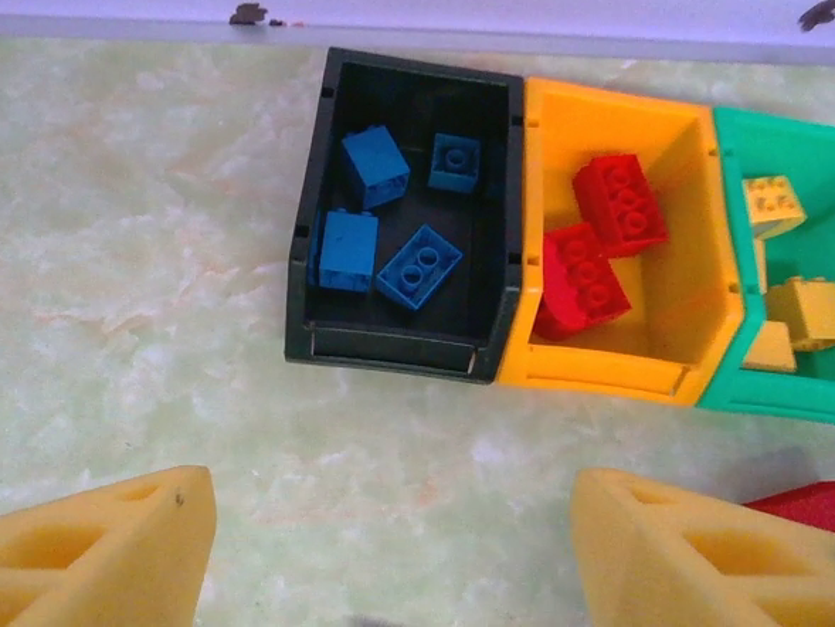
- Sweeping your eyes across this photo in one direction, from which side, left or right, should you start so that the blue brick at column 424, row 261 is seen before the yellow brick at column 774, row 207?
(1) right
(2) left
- 2
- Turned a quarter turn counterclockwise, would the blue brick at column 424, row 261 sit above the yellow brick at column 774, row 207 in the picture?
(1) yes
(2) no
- 2
